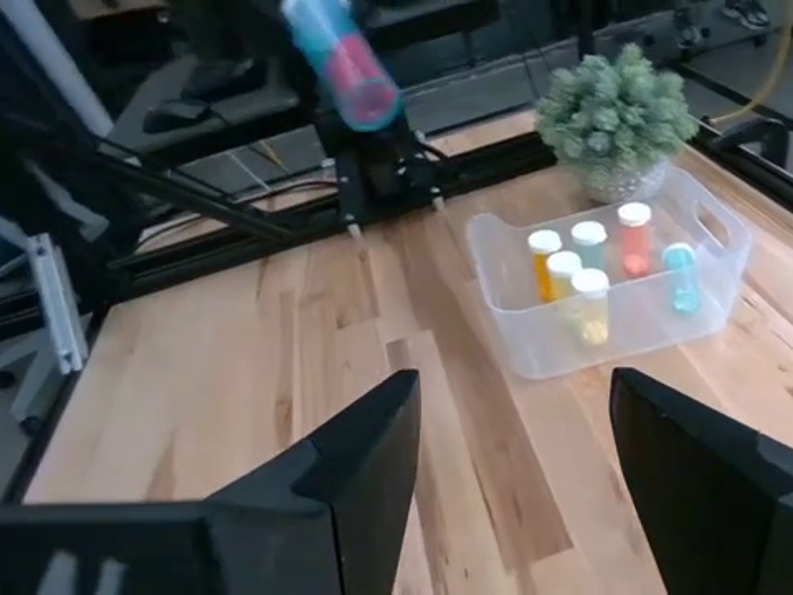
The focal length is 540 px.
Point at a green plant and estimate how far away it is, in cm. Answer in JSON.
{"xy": [617, 123], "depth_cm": 49.1}
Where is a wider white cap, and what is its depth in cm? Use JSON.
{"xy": [590, 283], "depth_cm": 39.6}
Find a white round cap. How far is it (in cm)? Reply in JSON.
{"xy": [544, 240], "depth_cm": 44.6}
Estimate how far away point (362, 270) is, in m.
0.578
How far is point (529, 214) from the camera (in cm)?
59.5
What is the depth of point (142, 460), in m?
0.431
